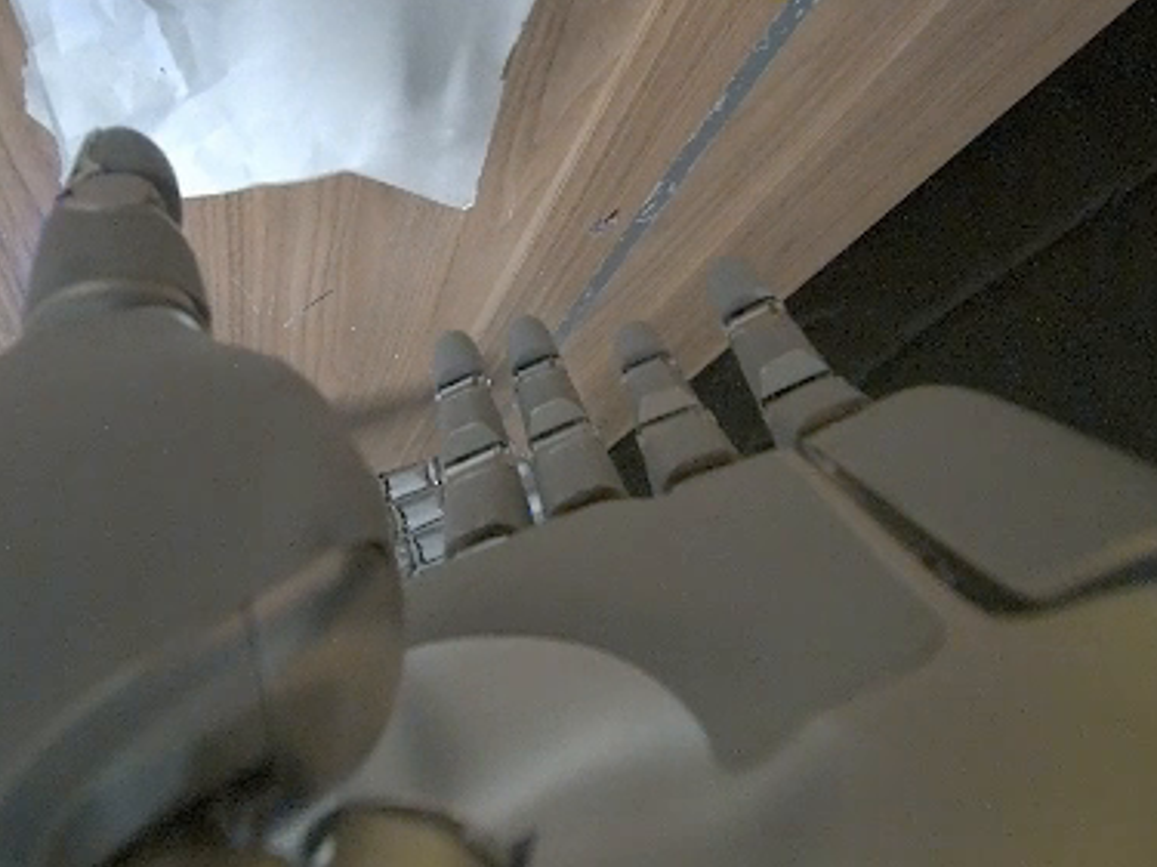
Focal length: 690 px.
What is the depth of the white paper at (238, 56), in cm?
21.8
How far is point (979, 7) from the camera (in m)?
0.349
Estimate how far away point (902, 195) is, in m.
0.532
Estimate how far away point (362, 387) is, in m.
0.485
